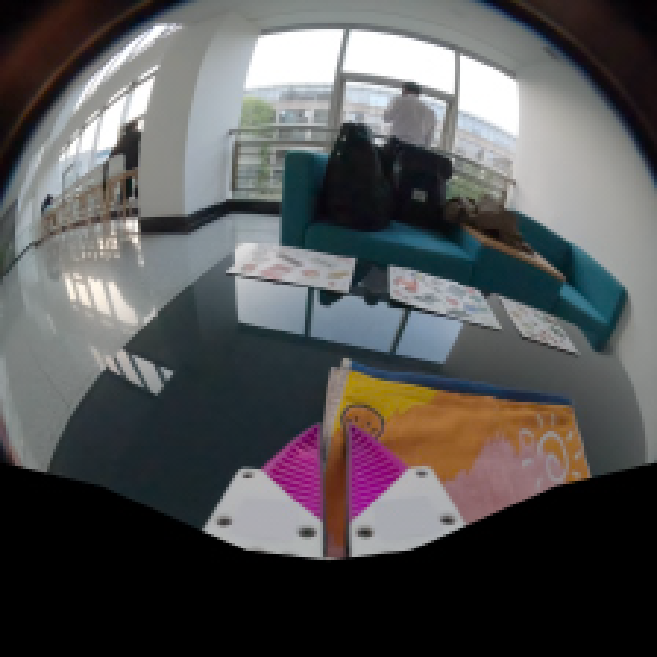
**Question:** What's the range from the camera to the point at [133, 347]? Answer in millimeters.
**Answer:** 245 millimeters.

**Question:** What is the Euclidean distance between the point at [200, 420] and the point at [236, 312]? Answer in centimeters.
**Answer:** 16.6 centimeters.

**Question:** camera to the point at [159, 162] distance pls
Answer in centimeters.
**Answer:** 166.8 centimeters.

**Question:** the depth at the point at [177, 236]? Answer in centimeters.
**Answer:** 205.0 centimeters.

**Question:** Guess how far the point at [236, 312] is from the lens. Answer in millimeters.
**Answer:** 325 millimeters.

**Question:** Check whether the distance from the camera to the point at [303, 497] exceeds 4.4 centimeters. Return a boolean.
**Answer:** True

